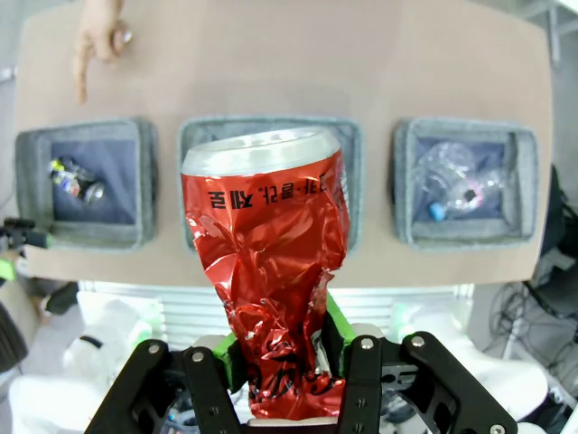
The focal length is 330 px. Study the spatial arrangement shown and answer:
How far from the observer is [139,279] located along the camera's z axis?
60.9 centimetres

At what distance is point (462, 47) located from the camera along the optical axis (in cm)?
52.1

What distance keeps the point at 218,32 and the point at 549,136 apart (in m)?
0.74

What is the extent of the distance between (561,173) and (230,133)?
2087mm

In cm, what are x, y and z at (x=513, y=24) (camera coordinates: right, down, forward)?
(49.9, -44.2, 50.4)

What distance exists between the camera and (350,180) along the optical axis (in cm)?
53.8

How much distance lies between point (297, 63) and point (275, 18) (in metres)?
0.10

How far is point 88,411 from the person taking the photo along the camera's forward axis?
1.457 feet

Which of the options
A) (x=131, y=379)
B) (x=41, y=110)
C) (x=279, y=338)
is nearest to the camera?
(x=131, y=379)

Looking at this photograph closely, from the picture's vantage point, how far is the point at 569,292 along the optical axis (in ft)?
2.86

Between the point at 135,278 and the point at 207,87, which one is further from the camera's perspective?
the point at 135,278

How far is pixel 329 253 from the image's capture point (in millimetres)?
117

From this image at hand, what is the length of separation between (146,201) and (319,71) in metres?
0.37

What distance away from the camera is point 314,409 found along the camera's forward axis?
0.12m

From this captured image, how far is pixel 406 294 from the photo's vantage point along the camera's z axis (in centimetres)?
78.6

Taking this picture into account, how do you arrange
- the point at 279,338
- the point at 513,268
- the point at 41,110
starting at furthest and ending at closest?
1. the point at 513,268
2. the point at 41,110
3. the point at 279,338

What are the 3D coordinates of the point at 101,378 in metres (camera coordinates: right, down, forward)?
(-0.372, 0.306, 0.538)

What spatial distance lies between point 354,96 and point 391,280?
35.5 centimetres

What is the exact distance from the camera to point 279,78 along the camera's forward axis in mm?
533

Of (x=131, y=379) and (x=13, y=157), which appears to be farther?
(x=13, y=157)

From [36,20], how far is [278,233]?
0.80 metres

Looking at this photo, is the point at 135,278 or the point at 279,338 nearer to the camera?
the point at 279,338

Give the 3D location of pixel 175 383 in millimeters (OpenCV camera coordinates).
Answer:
(-40, 57, 104)
